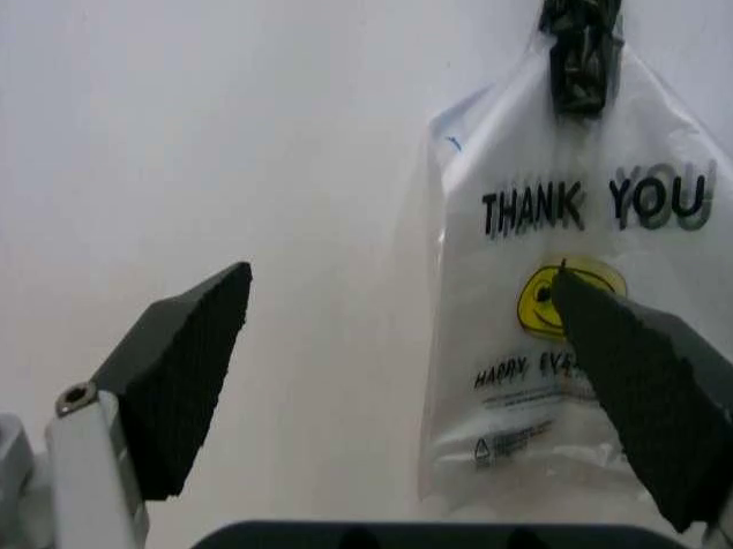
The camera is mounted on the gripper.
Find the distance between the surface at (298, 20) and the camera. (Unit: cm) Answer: around 36.6 cm
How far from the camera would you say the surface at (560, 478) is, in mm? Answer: around 449 mm
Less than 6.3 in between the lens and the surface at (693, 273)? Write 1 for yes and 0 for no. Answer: 0
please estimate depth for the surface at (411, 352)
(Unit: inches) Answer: around 17.7 in
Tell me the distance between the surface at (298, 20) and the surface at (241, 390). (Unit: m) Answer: around 0.310 m
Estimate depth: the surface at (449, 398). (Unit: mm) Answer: around 388 mm
